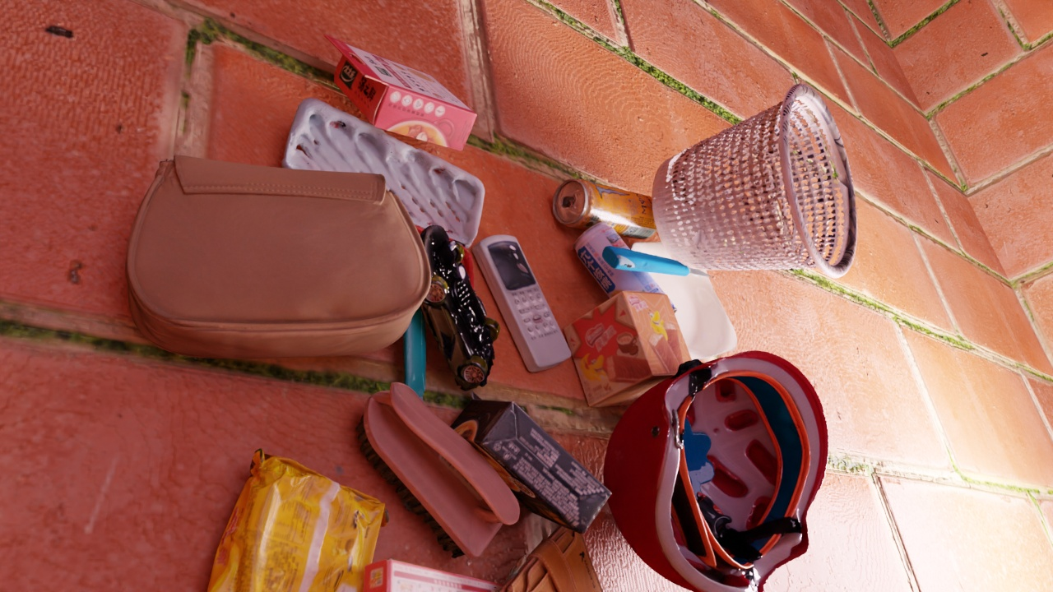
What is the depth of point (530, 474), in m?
0.608
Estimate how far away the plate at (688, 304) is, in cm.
95.9
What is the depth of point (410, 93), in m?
0.721
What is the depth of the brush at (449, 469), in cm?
58.8
